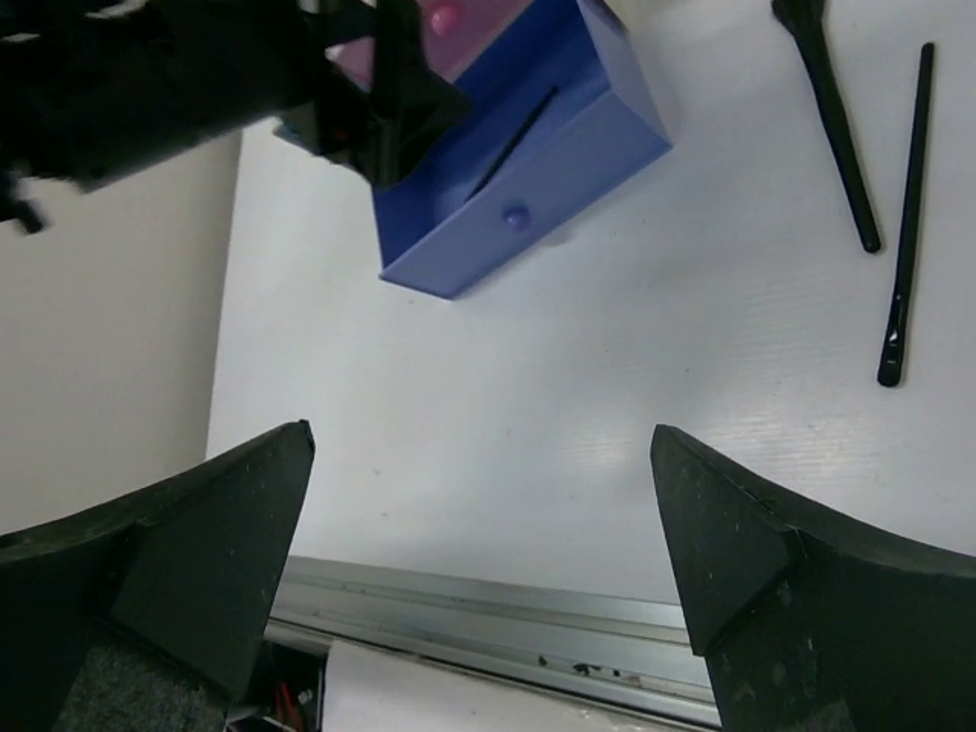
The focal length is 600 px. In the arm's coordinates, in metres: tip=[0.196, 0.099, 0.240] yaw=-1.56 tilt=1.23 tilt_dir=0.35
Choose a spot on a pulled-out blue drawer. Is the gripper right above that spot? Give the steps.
Pulled-out blue drawer: pixel (526, 160)
Where the gripper would land: (792, 469)
Offset right in the picture ≈ -0.116 m
Offset up in the picture ≈ 0.192 m
Picture right, in the arm's axes = (cos(yaw), sin(yaw)) = (cos(-1.56), sin(-1.56)) = (0.011, -1.000)
Picture up, in the arm's axes = (-sin(yaw), cos(yaw)) = (1.000, 0.011)
Move = offset right × picture right + offset up × picture up = -0.116 × (0.011, -1.000) + 0.192 × (1.000, 0.011) = (0.191, 0.118) m
Target = tip + move = (0.196, 0.099) + (0.191, 0.118) = (0.387, 0.217) m
Length of the move = √(0.191² + 0.118²) = 0.225 m
Lined up (within 0.02 m)? 0.225 ≥ 0.02, so no
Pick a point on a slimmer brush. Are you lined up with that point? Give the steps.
Slimmer brush: pixel (908, 214)
Where the gripper would land: (792, 469)
Offset right in the picture ≈ 0.067 m
Offset up in the picture ≈ 0.122 m
Picture right, in the arm's axes = (cos(yaw), sin(yaw)) = (cos(-1.56), sin(-1.56)) = (0.011, -1.000)
Picture up, in the arm's axes = (-sin(yaw), cos(yaw)) = (1.000, 0.011)
Move = offset right × picture right + offset up × picture up = 0.067 × (0.011, -1.000) + 0.122 × (1.000, 0.011) = (0.123, -0.066) m
Target = tip + move = (0.196, 0.099) + (0.123, -0.066) = (0.319, 0.033) m
Length of the move = √(0.123² + (-0.066)²) = 0.140 m
Lined up (within 0.02 m)? 0.140 ≥ 0.02, so no
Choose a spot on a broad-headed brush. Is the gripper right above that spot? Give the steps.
Broad-headed brush: pixel (831, 124)
Where the gripper would land: (792, 469)
Offset right in the picture ≈ 0.041 m
Offset up in the picture ≈ 0.183 m
Picture right, in the arm's axes = (cos(yaw), sin(yaw)) = (cos(-1.56), sin(-1.56)) = (0.011, -1.000)
Picture up, in the arm's axes = (-sin(yaw), cos(yaw)) = (1.000, 0.011)
Move = offset right × picture right + offset up × picture up = 0.041 × (0.011, -1.000) + 0.183 × (1.000, 0.011) = (0.183, -0.039) m
Target = tip + move = (0.196, 0.099) + (0.183, -0.039) = (0.379, 0.060) m
Length of the move = √(0.183² + (-0.039)²) = 0.187 m
Lined up (within 0.02 m)? 0.187 ≥ 0.02, so no
